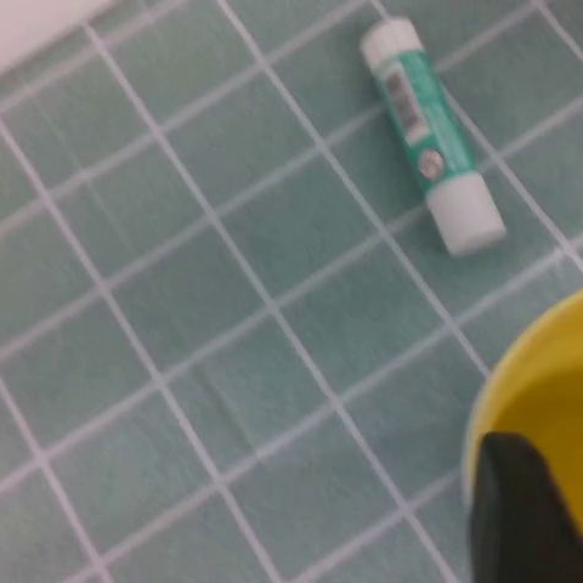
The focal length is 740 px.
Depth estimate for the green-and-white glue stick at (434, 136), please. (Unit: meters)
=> 0.270
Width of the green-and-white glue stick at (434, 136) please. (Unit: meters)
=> 0.020
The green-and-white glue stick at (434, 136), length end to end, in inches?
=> 3.7
